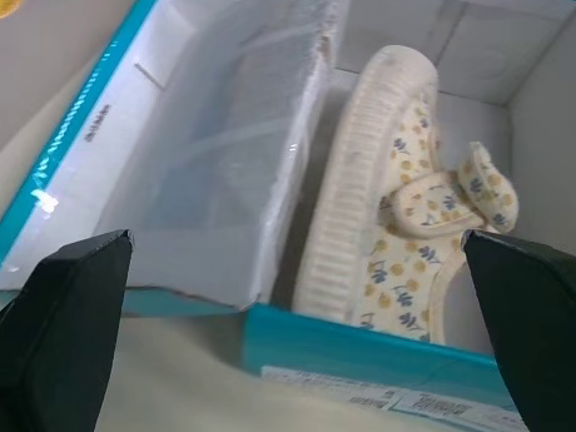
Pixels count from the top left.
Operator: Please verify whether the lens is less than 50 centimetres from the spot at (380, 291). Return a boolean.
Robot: True
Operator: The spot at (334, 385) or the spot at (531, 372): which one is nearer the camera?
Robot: The spot at (531, 372).
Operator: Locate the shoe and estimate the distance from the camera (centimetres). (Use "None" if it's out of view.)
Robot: (396, 223), 22 centimetres
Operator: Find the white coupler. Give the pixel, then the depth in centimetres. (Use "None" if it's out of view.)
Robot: None
